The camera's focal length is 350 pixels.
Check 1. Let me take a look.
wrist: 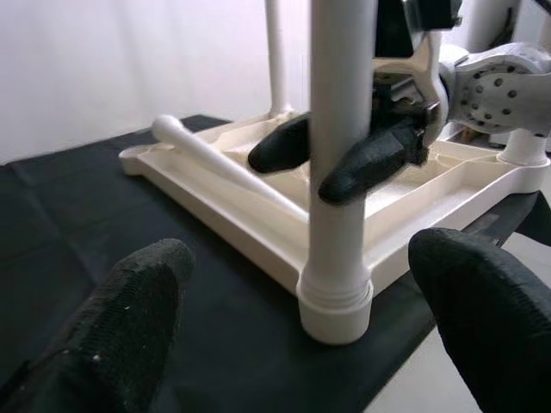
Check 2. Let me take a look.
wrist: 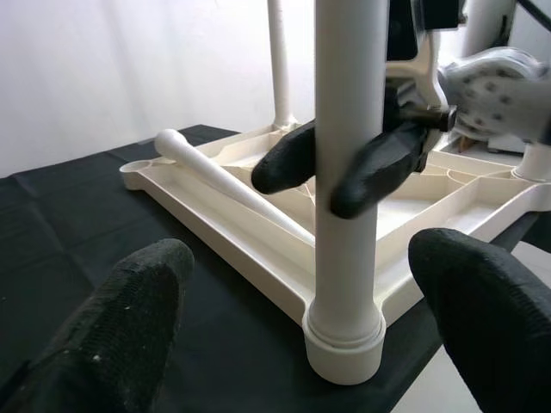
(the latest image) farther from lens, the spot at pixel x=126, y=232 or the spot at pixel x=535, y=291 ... The spot at pixel x=126, y=232
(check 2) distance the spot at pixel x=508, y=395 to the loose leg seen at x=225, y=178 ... 0.379 meters
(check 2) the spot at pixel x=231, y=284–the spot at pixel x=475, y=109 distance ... 0.239 meters
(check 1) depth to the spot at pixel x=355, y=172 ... 0.171 meters
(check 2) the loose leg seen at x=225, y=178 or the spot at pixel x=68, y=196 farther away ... The spot at pixel x=68, y=196
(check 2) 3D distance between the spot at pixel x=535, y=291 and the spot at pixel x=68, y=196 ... 0.602 meters
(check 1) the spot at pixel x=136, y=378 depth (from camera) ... 0.065 meters
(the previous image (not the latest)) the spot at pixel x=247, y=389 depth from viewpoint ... 0.220 meters
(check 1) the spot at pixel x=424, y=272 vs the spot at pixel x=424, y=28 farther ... The spot at pixel x=424, y=28
